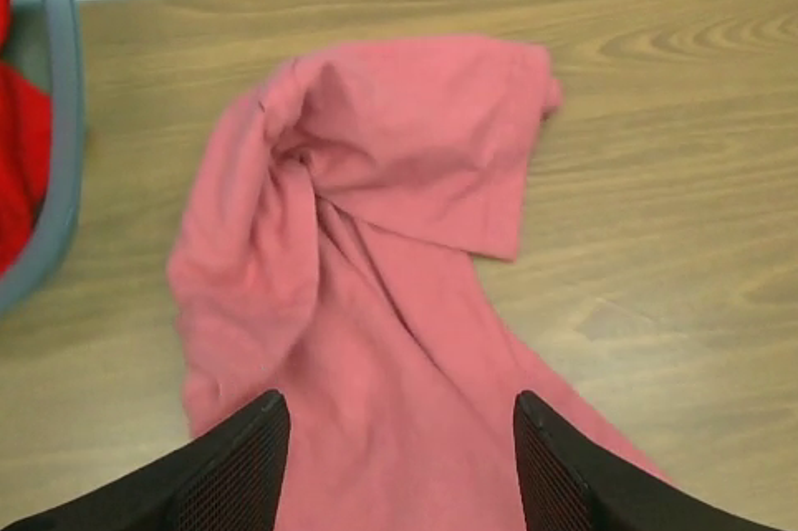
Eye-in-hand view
If you cut the photo in half but wanted to keep the part of the translucent blue-grey tub @ <35, 52>, which half would you throw away, left or right?
Answer: right
As a diptych made by cutting this image in two, which panel shows the part of the translucent blue-grey tub @ <35, 52>, left or right?
Answer: left
